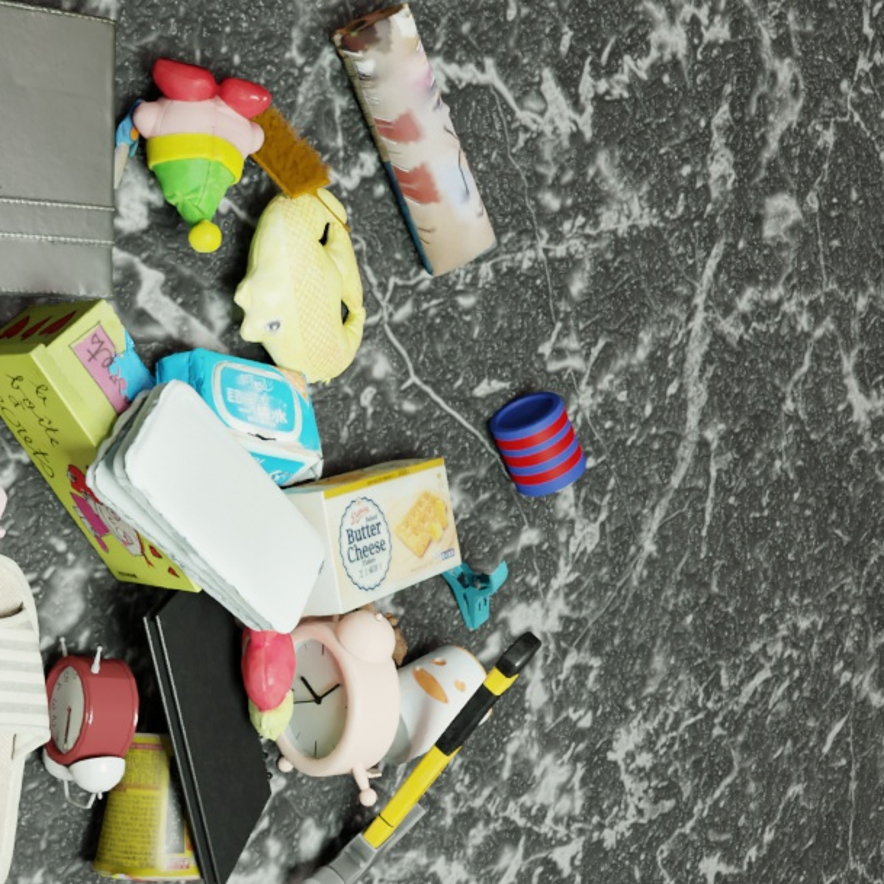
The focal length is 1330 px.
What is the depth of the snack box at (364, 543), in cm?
115.8
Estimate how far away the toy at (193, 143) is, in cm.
103.3
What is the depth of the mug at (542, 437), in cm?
133.3
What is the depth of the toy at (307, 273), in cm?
112.9
